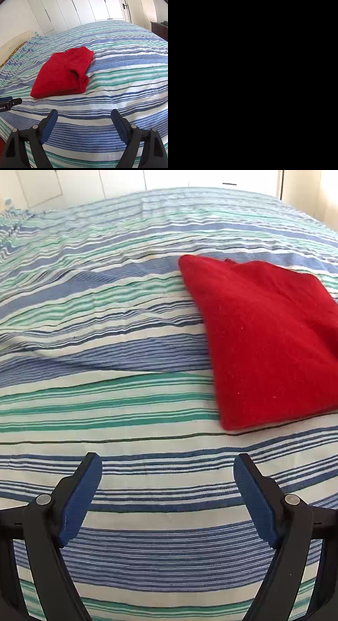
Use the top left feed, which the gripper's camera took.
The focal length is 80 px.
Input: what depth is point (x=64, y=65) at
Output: About 22.6 centimetres from the camera.
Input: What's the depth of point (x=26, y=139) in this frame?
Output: About 4.9 centimetres.
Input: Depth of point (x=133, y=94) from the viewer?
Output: It's 13.6 centimetres away.
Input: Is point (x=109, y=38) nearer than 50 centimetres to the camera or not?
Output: Yes
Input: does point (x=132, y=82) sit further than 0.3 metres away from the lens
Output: No
